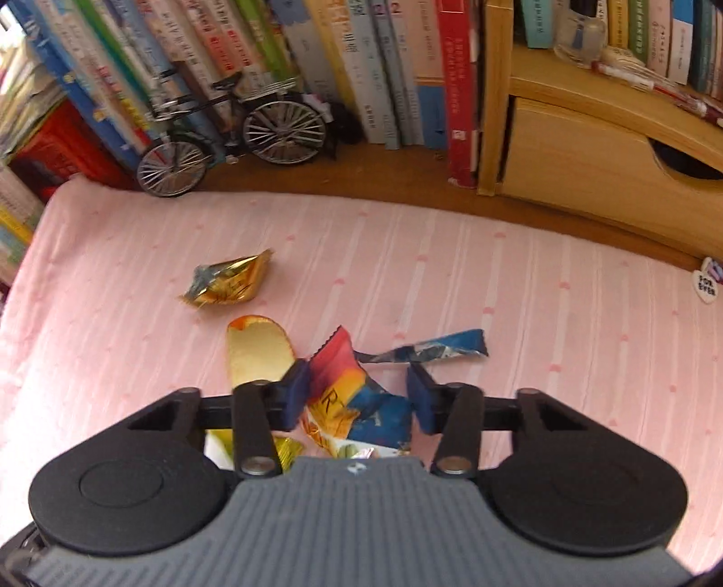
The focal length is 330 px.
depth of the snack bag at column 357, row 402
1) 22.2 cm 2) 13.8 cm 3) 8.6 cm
2

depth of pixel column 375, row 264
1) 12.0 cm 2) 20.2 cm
2

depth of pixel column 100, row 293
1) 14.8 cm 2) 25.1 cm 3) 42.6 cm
2

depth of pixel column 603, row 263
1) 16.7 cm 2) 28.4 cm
1

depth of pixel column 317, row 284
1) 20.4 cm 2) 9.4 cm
1

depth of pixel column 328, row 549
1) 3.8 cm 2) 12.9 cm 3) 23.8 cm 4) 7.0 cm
1

